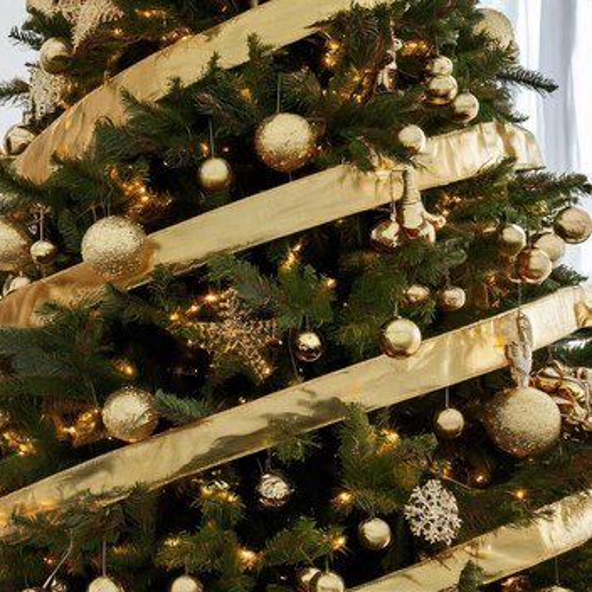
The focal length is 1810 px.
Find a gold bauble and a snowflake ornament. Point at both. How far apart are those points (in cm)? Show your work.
Gold bauble: at (523, 421), depth ≈ 242.5 cm
Snowflake ornament: at (433, 513), depth ≈ 237.0 cm
Offset in the image plane ≈ 17.8 cm
Depth offset = 242.5 − 237.0 = 5.5 cm
Distance = √(offset in the image plane² + depth offset²) = √(17.8² + 5.5²) = 18.6 cm
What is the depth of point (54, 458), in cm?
255.7
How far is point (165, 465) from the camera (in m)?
2.430
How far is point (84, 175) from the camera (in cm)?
250.4
